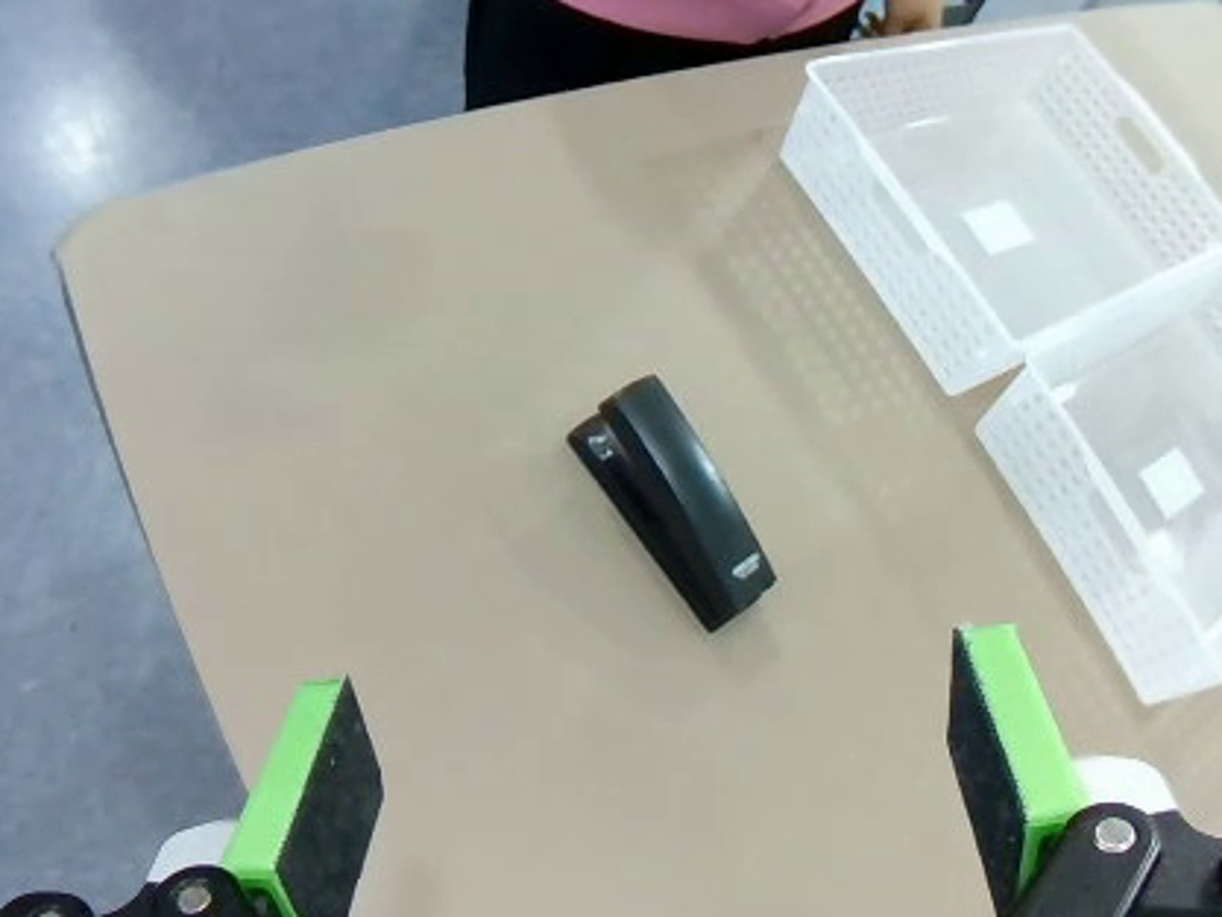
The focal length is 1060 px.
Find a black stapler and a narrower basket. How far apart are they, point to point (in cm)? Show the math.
Black stapler: at (669, 502), depth ≈ 46.8 cm
Narrower basket: at (863, 247), depth ≈ 61.9 cm
Gap across the image ≈ 18.6 cm
Depth gap = 61.9 − 46.8 = 15.1 cm
Distance = √(gap across the image² + depth gap²) = √(18.6² + 15.1²) = 24.0 cm
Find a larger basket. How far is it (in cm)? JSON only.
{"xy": [1074, 540], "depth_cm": 53.9}
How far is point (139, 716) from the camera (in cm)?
119.6
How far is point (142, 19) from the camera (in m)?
1.794
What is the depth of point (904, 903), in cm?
44.0
